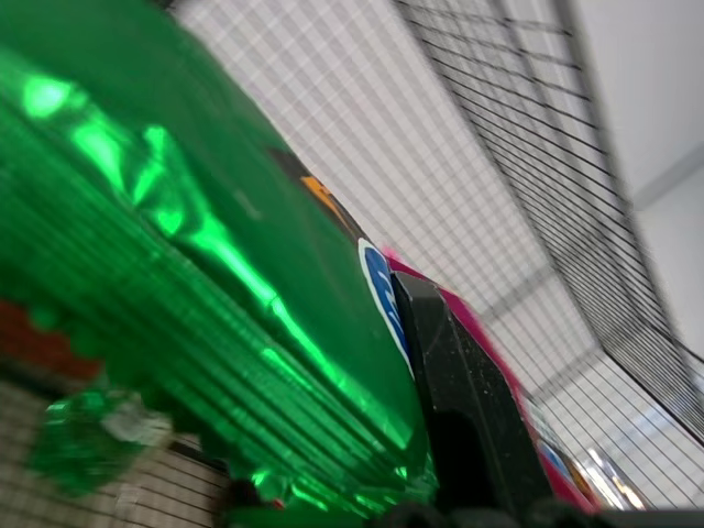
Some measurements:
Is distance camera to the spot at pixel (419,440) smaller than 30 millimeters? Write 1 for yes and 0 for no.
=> 0
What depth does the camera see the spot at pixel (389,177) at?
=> 697 millimeters
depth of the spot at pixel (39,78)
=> 51 millimeters
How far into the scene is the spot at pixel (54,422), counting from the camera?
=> 262 millimeters
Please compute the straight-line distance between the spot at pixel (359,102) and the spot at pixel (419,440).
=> 625 millimeters
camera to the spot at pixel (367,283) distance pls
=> 77 millimeters
